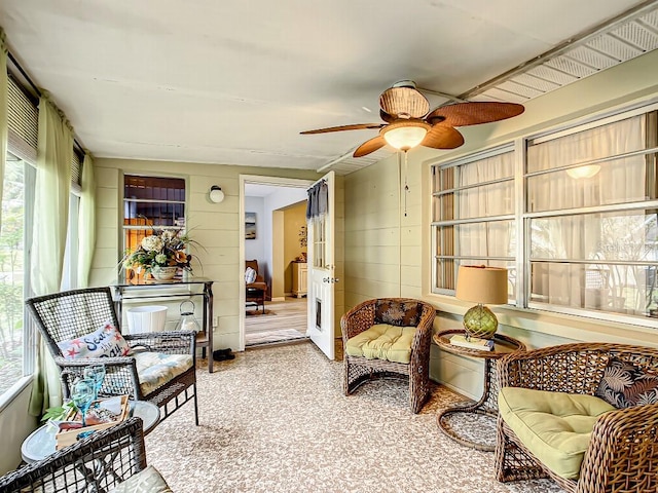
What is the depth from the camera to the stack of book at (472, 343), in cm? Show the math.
Opposite edges: (450, 338), (494, 347)
Physical span parallel to the image plane ≈ 31.3 cm
Span in pixels = √((494 - 450)² + (347 - 338)²) = 45 px
Focal length ≈ 340 px
Depth = focal length × physical span / span in pixels = 340 × 31.3 / 45 = 236.5 cm
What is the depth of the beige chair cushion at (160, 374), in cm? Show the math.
Opposite edges: (136, 364), (192, 364)
Physical span parallel to the image plane ≈ 38.3 cm
Span in pixels = 192 - 136 = 56 px
Depth = focal length × physical span / span in pixels = 340 × 38.3 / 56 = 232.5 cm
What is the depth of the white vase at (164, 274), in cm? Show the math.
Opposite edges: (151, 272), (176, 273)
Physical span parallel to the image plane ≈ 26.4 cm
Span in pixels = √((176 - 151)² + (273 - 272)²) = 25 px
Depth = focal length × physical span / span in pixels = 340 × 26.4 / 25 = 359.0 cm
